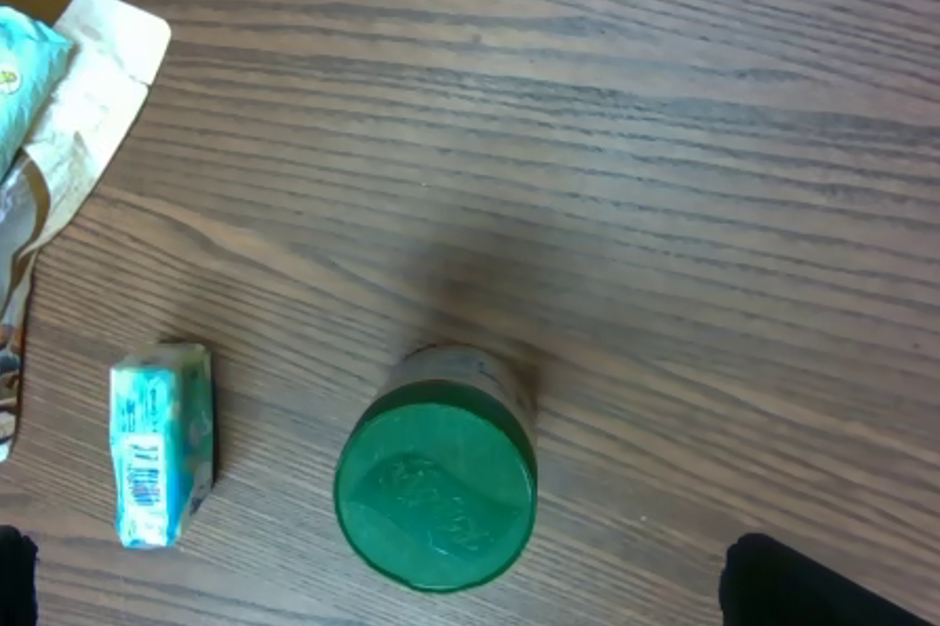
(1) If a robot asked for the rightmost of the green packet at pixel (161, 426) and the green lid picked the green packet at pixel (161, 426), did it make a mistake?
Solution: yes
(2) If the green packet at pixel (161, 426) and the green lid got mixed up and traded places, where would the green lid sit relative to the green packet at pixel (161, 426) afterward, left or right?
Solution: left
